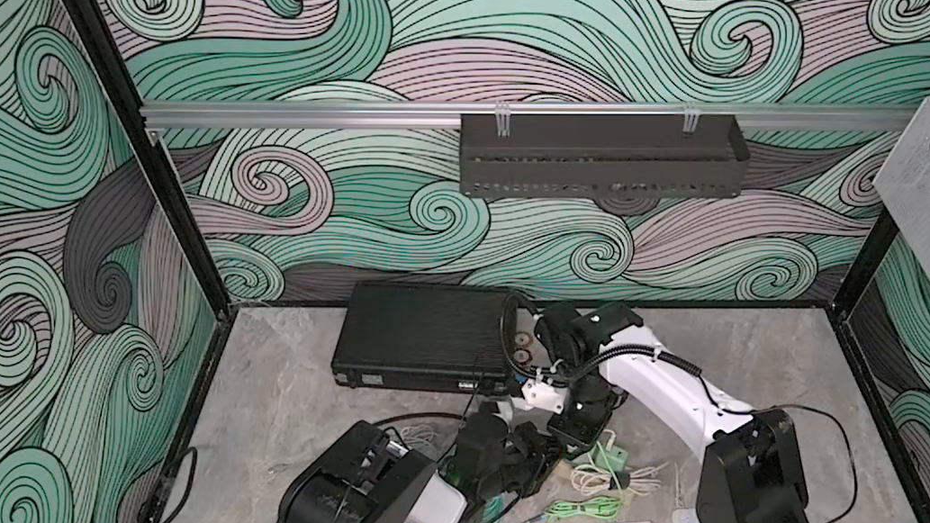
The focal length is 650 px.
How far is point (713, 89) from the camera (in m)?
0.96
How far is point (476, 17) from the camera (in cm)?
89.0
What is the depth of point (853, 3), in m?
0.87
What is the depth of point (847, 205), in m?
1.12
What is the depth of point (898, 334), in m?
1.12
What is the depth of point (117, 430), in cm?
96.1
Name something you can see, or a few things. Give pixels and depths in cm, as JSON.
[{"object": "cream white charging cable", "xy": [602, 481], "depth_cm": 92.7}, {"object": "black computer box", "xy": [480, 325], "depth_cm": 112.4}]
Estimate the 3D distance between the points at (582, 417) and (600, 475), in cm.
11.4
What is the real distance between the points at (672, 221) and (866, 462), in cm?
49.9
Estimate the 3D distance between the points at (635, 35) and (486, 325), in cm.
49.5
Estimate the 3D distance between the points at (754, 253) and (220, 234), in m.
0.96
